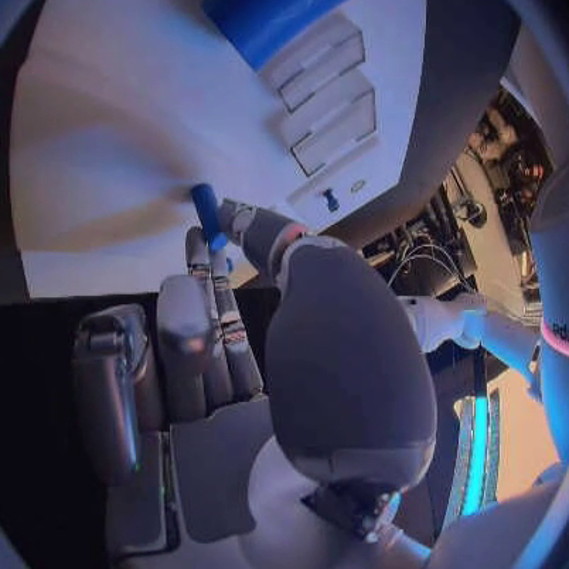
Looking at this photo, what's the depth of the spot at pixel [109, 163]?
2.8 inches.
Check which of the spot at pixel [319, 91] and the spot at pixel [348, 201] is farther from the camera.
the spot at pixel [348, 201]
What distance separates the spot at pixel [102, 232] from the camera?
It's 4.2 inches away.
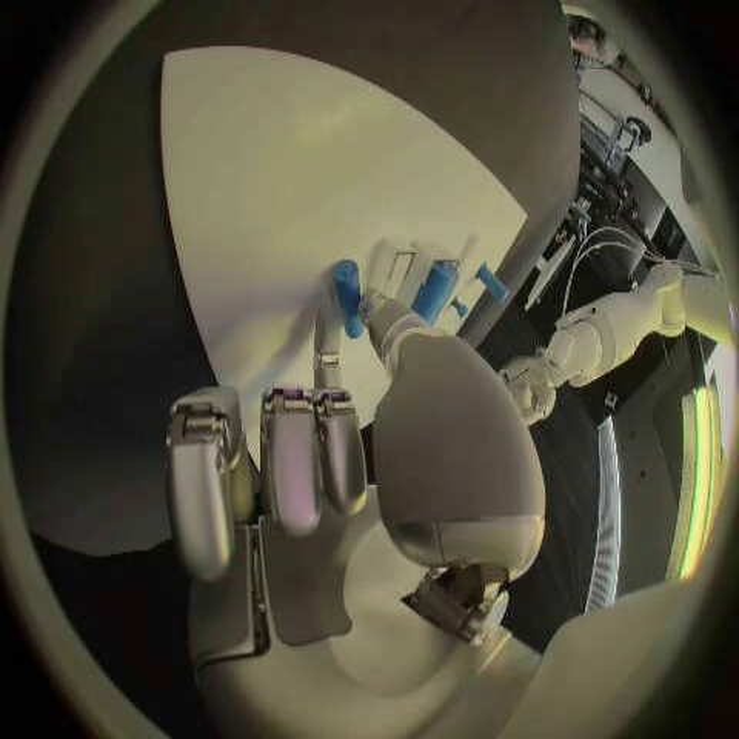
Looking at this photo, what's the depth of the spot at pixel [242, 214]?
2.6 inches.
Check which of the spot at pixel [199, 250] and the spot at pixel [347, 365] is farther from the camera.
the spot at pixel [347, 365]
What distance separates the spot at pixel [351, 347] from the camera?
It's 7.4 inches away.
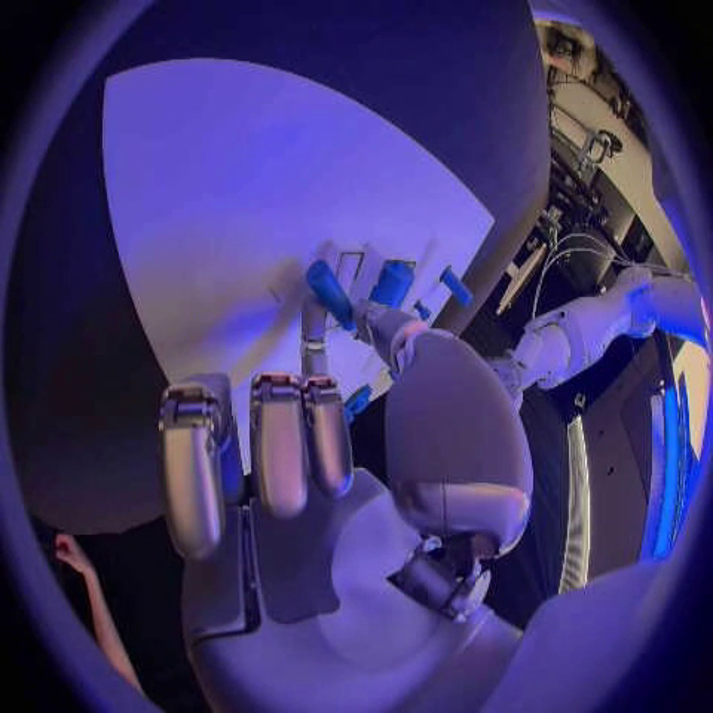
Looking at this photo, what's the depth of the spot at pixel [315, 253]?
4.7 inches.
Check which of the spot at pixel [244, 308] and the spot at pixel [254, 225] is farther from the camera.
the spot at pixel [244, 308]
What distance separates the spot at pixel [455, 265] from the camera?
It's 9.9 inches away.
